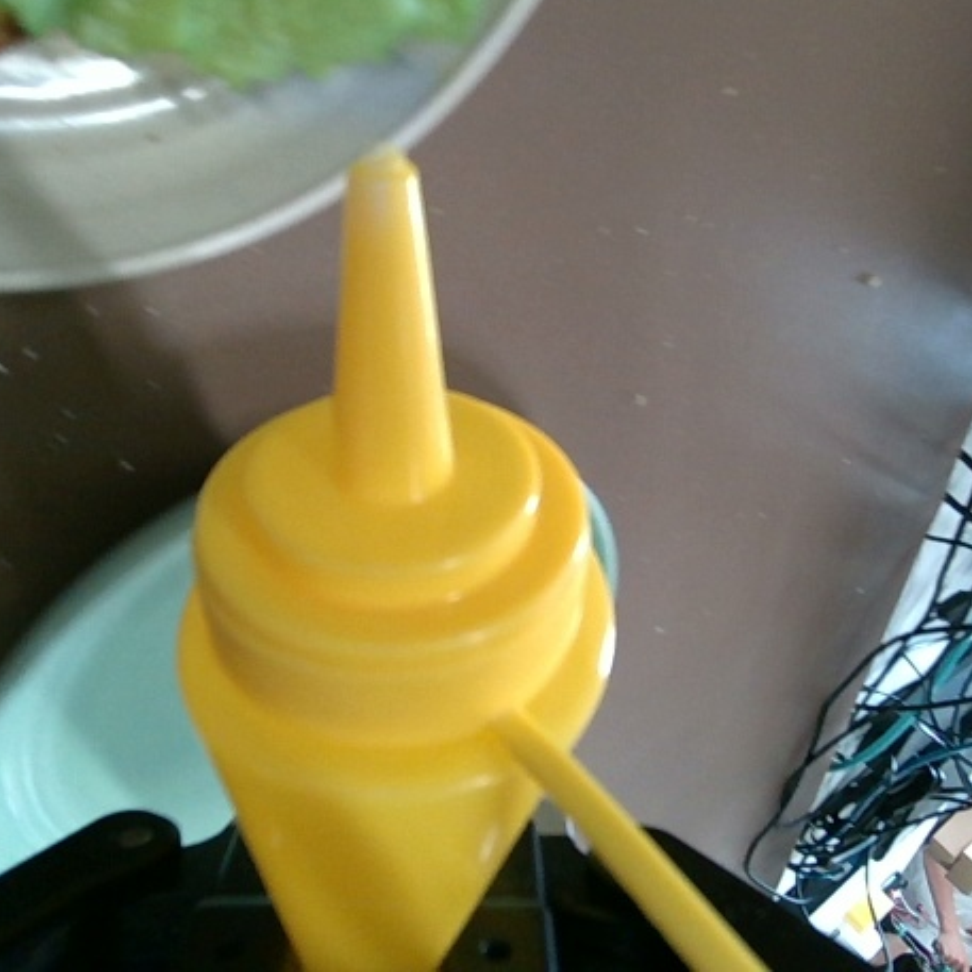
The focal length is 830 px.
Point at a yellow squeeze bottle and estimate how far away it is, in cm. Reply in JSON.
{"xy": [398, 632], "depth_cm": 10.4}
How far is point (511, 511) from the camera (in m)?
0.116
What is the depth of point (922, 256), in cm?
34.6
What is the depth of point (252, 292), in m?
0.176
